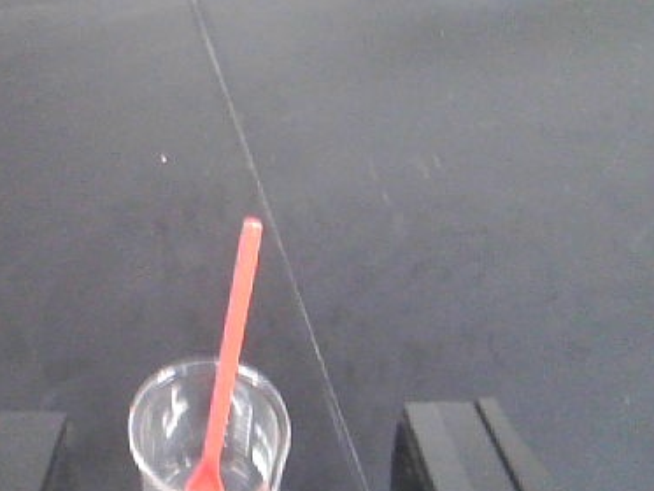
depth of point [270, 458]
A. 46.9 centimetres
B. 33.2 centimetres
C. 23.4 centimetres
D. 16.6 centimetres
B
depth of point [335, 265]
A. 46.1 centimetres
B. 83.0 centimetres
A
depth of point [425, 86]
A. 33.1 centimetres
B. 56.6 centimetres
B
